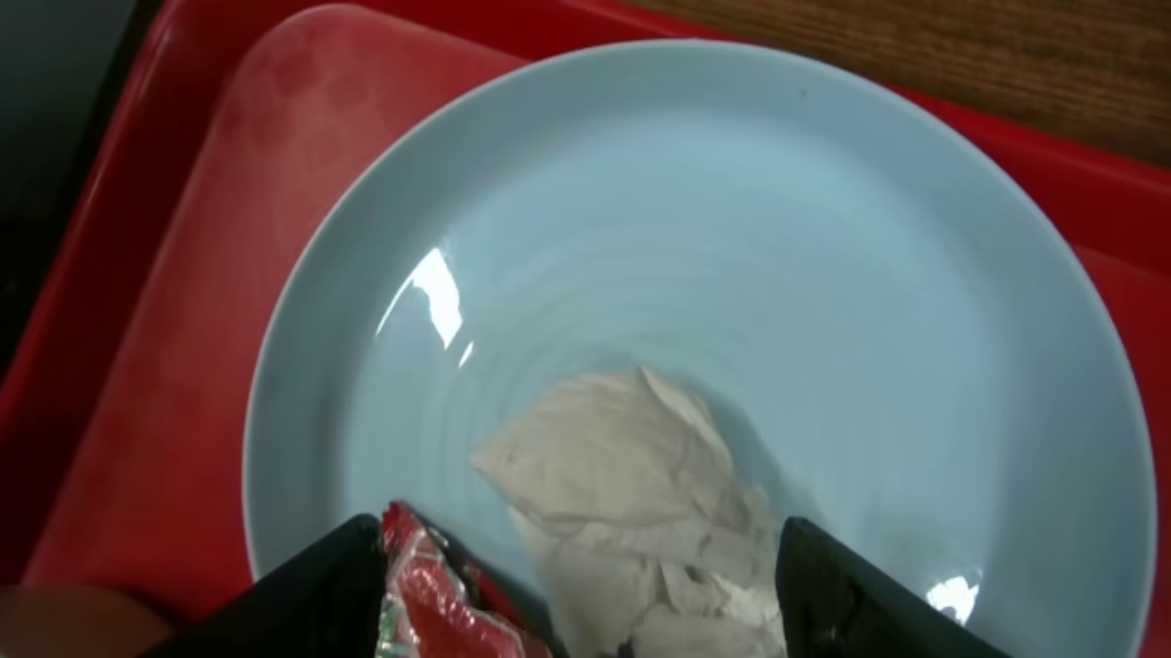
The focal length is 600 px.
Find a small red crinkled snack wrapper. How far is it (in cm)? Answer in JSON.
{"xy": [432, 622], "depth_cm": 13.5}
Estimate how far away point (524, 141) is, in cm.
14.3
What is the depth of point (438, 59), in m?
0.160
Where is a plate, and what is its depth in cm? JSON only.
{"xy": [681, 207], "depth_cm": 14.3}
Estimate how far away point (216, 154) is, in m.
0.172
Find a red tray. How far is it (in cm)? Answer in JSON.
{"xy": [246, 137], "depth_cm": 17.0}
